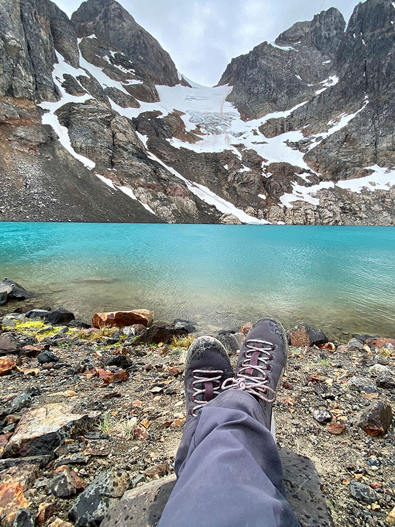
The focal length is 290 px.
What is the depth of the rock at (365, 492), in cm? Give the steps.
Opposite edges: (349, 487), (378, 498)
Real size ≈ 18.3 cm
Apparent size = √((378 − 349)² + (498 − 487)²) = 31 px
Distance from the camera = focal length × real size ÷ apparent size = 290 × 18.3 ÷ 31 = 171.2 cm
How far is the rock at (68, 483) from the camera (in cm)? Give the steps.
Opposite edges: (54, 495), (77, 474)
Real size ≈ 17.8 cm
Apparent size = √((77 − 54)² + (495 − 474)²) = 31 px
Distance from the camera = focal length × real size ÷ apparent size = 290 × 17.8 ÷ 31 = 166.5 cm
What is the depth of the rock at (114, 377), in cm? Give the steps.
Opposite edges: (97, 375), (129, 375)
Real size ≈ 36.7 cm
Apparent size = 129 − 97 = 32 px
Distance from the camera = focal length × real size ÷ apparent size = 290 × 36.7 ÷ 32 = 332.6 cm
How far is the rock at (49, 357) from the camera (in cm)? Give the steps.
Opposite edges: (37, 359), (58, 357)
Real size ≈ 28.2 cm
Apparent size = √((58 − 37)² + (359 − 357)²) = 21 px
Distance from the camera = focal length × real size ÷ apparent size = 290 × 28.2 ÷ 21 = 389.4 cm
